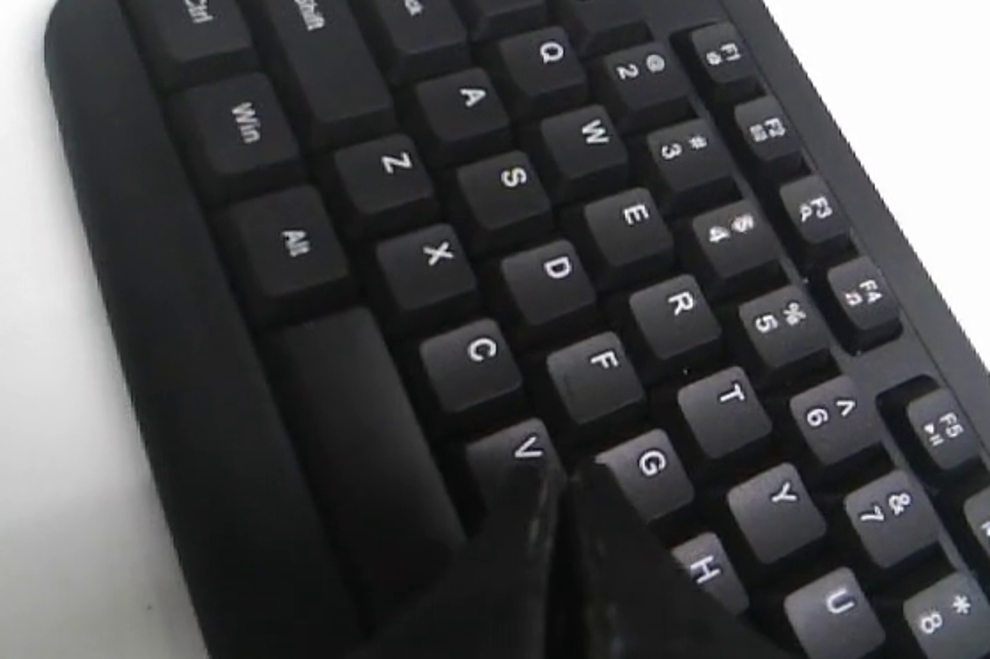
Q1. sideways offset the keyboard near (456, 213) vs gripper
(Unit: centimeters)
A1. left 1.7 cm

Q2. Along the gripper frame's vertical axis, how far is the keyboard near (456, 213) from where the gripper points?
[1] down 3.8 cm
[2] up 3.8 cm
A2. 2

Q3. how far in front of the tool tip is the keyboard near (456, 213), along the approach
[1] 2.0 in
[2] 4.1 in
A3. 1

